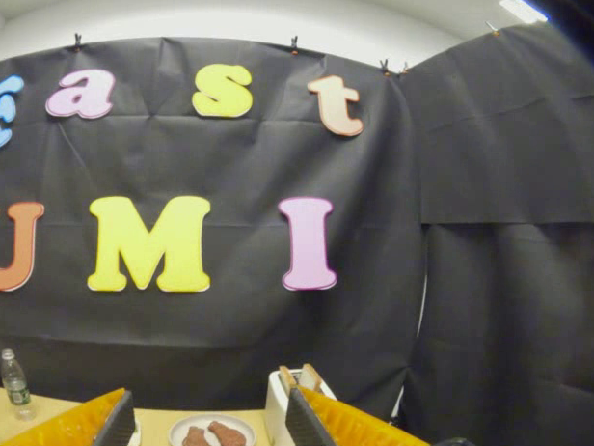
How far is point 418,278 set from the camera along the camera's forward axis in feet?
3.53

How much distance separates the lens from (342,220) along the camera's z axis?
1.01 metres

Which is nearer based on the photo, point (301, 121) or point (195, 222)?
point (195, 222)

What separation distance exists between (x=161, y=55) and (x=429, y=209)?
1.18 meters

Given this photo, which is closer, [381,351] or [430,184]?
[381,351]

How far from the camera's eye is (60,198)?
28.58 inches

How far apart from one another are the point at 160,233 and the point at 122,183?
213 millimetres

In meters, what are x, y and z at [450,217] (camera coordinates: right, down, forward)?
(0.560, -0.045, 1.022)

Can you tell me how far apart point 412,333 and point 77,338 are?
1.12m

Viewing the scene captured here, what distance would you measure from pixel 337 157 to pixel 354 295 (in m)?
0.53

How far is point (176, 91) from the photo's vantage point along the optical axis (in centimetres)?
93.8

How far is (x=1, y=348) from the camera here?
0.54 m

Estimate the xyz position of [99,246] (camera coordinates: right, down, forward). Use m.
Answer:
(-0.554, 0.062, 0.754)

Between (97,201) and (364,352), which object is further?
(364,352)

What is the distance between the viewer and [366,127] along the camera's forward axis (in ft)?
3.84

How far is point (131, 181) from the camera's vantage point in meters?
0.83

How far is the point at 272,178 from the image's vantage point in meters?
0.98
